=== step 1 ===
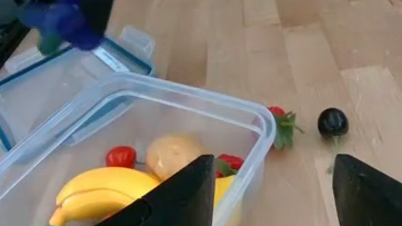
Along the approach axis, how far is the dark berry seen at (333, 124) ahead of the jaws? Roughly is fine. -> 18 centimetres.
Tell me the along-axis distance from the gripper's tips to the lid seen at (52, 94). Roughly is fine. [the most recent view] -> 30 centimetres.
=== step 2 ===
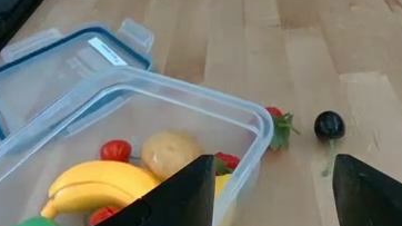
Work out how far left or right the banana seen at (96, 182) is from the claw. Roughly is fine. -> Left: 12 centimetres.
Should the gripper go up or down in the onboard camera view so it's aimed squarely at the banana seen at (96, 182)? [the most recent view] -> Down.
